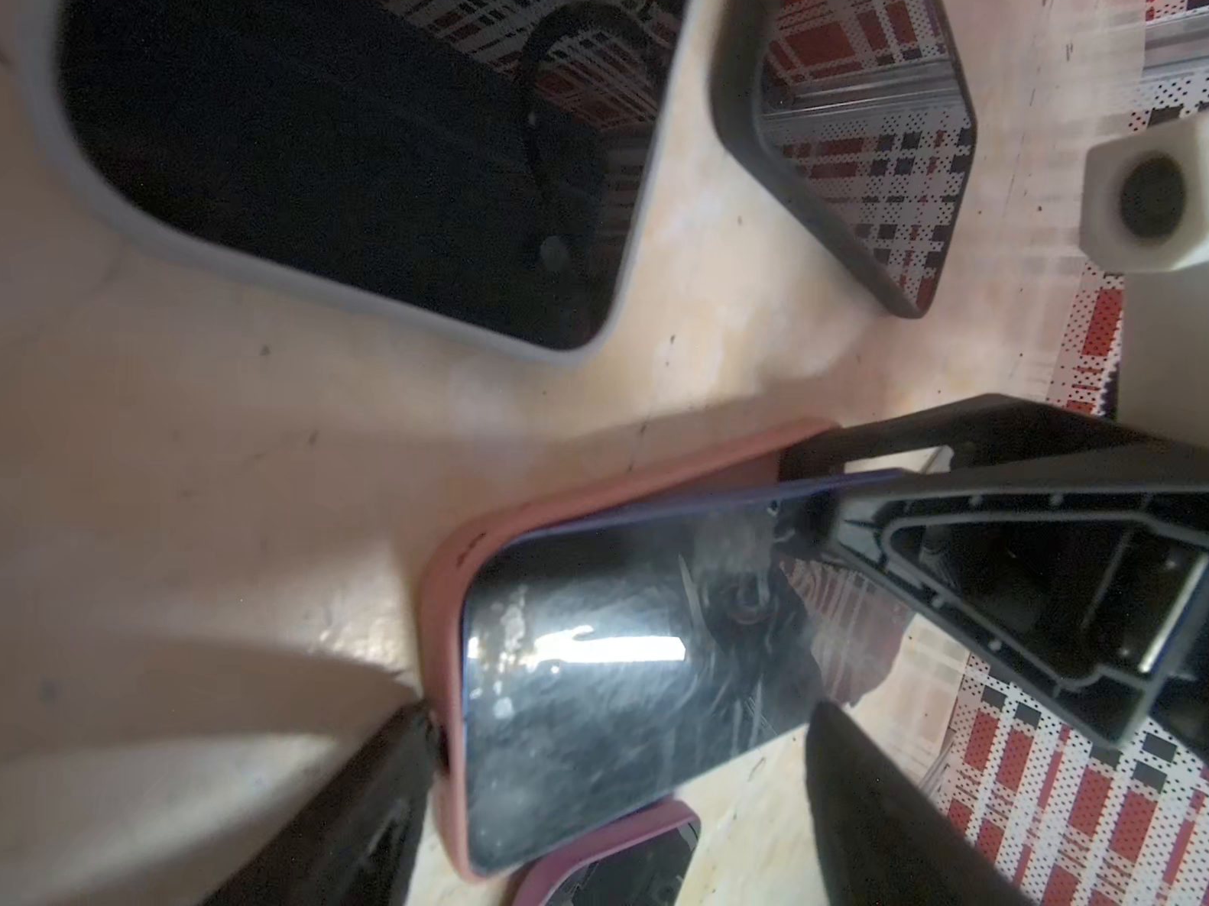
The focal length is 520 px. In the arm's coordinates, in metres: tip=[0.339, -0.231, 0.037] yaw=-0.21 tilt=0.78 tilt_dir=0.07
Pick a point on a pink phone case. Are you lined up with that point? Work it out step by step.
Pink phone case: pixel (442, 623)
Where the gripper would land if lowered straight down: (573, 705)
Error right in the picture ≈ -0.021 m
Error up in the picture ≈ 0.024 m
Picture right, in the arm's axes = (cos(yaw), sin(yaw)) = (cos(-0.21), sin(-0.21)) = (0.978, -0.208)
Picture up, in the arm's axes = (-sin(yaw), cos(yaw)) = (0.208, 0.978)
Move = error right · picture right + error up · picture up = -0.021 · (0.978, -0.208) + 0.024 · (0.208, 0.978) = (-0.016, 0.028) m
Target = tip + move = (0.339, -0.231) + (-0.016, 0.028) = (0.323, -0.203) m
Length of the move = √((-0.016)² + 0.028²) = 0.032 m
Lined up (within 0.02 m)? 0.032 ≥ 0.02, so no
